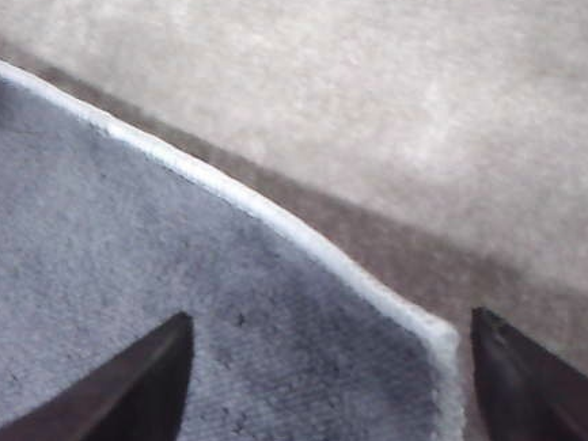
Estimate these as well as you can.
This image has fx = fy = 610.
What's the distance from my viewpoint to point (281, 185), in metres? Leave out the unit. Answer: 0.165
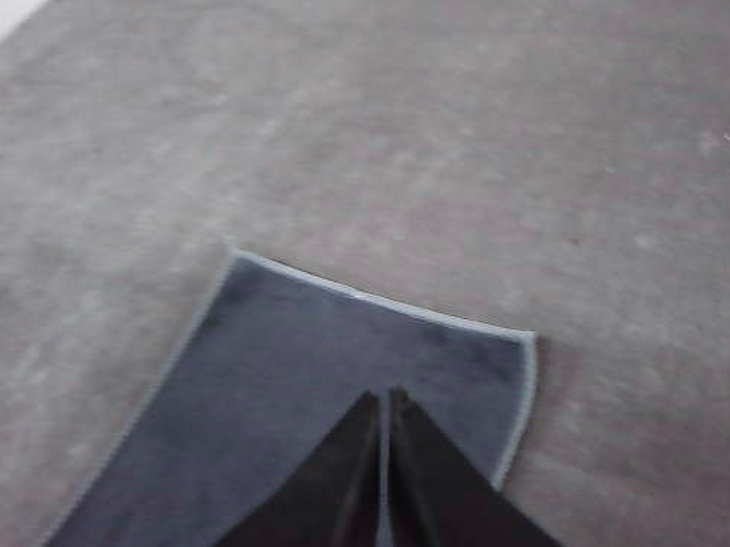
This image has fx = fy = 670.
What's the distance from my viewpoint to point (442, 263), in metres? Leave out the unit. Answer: 0.434
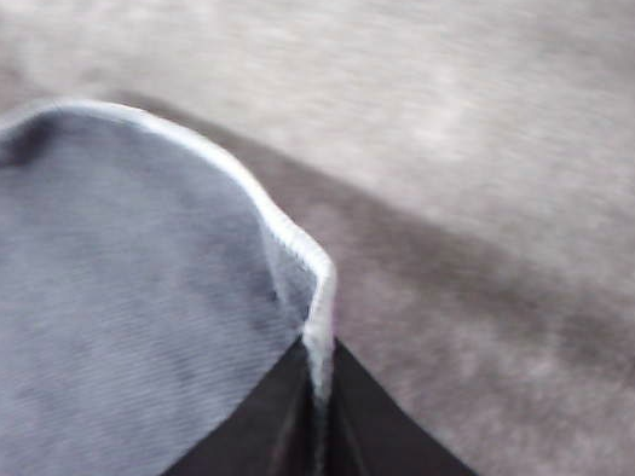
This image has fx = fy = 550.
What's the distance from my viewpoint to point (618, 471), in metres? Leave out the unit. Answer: 0.111
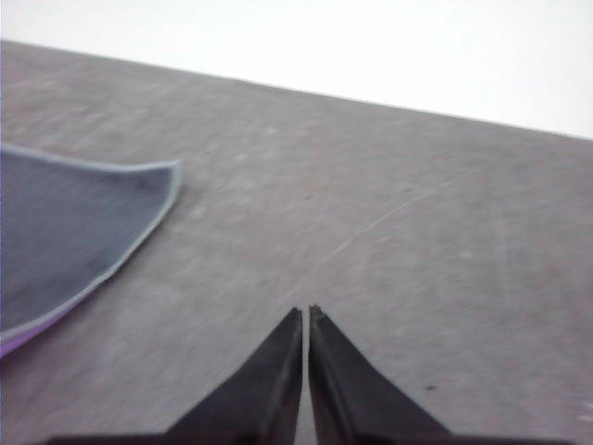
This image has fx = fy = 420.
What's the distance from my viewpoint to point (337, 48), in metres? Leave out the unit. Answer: 0.664
